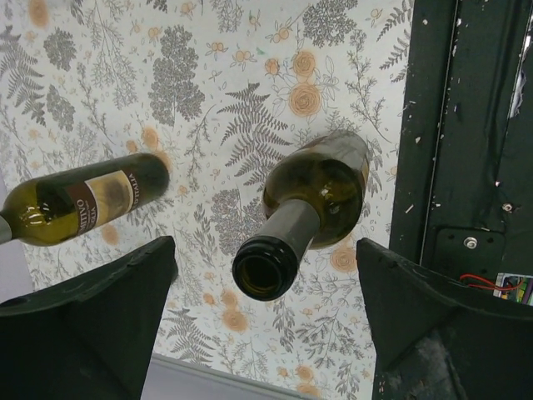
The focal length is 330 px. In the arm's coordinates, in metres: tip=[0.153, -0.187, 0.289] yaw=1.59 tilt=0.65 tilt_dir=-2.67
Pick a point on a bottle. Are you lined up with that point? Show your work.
Bottle: pixel (48, 210)
Where the gripper would land if lowered vertically: (263, 245)
Offset right in the image ≈ -0.257 m
Offset up in the image ≈ -0.041 m, after correcting for the viewing angle (in raw pixels, the point is above the landing spot)
Image right, in the arm's axes = (cos(yaw), sin(yaw)) = (cos(1.59), sin(1.59)) = (-0.019, 1.000)
Image up, in the arm's axes = (-sin(yaw), cos(yaw)) = (-1.000, -0.019)
Move = offset right × image right + offset up × image up = -0.257 × (-0.019, 1.000) + (-0.041) × (-1.000, -0.019) = (0.046, -0.256) m
New position = tip + move = (0.153, -0.187) + (0.046, -0.256) = (0.199, -0.443) m
Length of the move = √(0.046² + (-0.256)²) = 0.260 m
Lined up (within 0.02 m)? 0.260 ≥ 0.02, so no
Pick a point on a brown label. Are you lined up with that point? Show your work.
Brown label: pixel (102, 199)
Where the gripper would land if lowered vertically: (263, 245)
Offset right in the image ≈ -0.246 m
Offset up in the image ≈ -0.044 m, after correcting for the viewing angle (in raw pixels, the point is above the landing spot)
Image right, in the arm's axes = (cos(yaw), sin(yaw)) = (cos(1.59), sin(1.59)) = (-0.019, 1.000)
Image up, in the arm's axes = (-sin(yaw), cos(yaw)) = (-1.000, -0.019)
Move = offset right × image right + offset up × image up = -0.246 × (-0.019, 1.000) + (-0.044) × (-1.000, -0.019) = (0.049, -0.245) m
New position = tip + move = (0.153, -0.187) + (0.049, -0.245) = (0.202, -0.432) m
Length of the move = √(0.049² + (-0.245)²) = 0.250 m
Lined up (within 0.02 m)? 0.250 ≥ 0.02, so no
